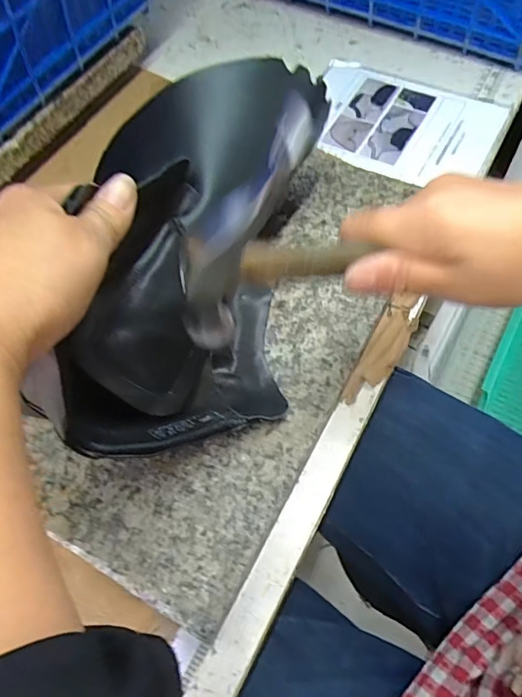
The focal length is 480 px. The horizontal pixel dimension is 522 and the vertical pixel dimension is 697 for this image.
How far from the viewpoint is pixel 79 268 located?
0.197 metres

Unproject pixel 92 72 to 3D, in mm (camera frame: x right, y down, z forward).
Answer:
(-184, -301, 524)

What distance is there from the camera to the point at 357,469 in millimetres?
407

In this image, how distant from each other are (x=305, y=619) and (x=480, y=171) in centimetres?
45.7

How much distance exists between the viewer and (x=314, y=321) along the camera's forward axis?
37.6 centimetres

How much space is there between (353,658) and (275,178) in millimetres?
376

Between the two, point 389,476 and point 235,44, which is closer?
point 389,476

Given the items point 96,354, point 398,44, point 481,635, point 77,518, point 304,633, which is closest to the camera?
point 96,354

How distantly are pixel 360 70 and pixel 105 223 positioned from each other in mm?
476

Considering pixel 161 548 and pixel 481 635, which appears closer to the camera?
pixel 161 548

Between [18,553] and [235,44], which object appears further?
[235,44]

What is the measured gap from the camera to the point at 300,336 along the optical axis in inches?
14.60

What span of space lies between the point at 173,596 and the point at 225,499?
0.064m

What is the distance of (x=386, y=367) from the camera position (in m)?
0.379

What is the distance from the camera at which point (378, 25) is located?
0.601 metres

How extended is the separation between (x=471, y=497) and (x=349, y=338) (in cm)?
16.0

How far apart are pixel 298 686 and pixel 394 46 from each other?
2.230 ft

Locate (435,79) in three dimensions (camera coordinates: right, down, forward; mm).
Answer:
(202, -311, 555)

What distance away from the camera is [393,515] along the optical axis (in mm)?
398

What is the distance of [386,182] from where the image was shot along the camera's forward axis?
444mm

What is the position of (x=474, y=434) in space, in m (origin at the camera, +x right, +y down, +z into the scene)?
(0.183, 0.074, 0.414)

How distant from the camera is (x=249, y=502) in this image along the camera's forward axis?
313 mm

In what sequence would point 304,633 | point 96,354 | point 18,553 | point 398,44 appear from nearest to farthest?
point 18,553
point 96,354
point 304,633
point 398,44
